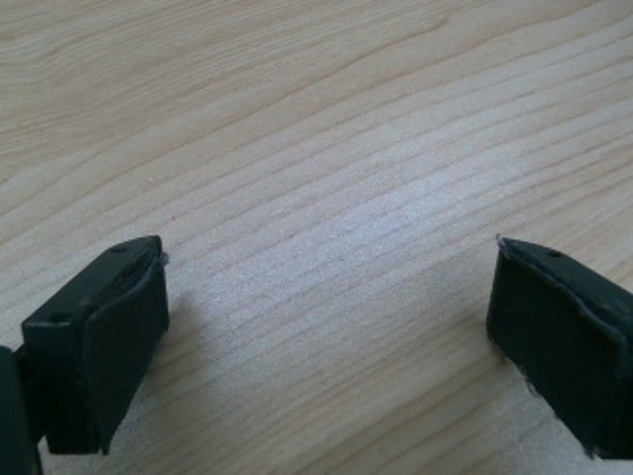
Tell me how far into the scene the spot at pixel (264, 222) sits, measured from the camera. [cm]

12.1cm

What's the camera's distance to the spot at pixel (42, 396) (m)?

0.058m

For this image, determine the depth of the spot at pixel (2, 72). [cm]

13.8cm

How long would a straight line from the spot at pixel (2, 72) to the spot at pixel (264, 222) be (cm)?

10.7cm

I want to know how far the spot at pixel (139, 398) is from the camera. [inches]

3.9in

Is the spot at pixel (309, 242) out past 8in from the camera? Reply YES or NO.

NO

